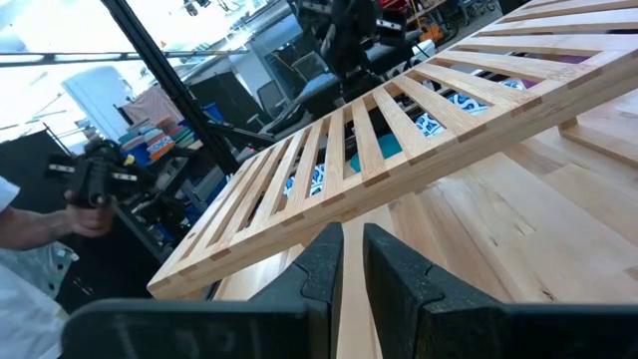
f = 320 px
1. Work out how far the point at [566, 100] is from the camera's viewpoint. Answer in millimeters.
157
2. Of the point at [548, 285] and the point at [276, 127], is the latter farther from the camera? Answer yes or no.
Yes.
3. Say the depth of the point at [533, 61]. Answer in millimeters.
195
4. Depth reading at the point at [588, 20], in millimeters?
199
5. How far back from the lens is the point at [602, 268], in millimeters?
237
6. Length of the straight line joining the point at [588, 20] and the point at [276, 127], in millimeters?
919
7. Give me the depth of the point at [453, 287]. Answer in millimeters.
64
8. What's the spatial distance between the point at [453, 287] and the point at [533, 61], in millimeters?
191
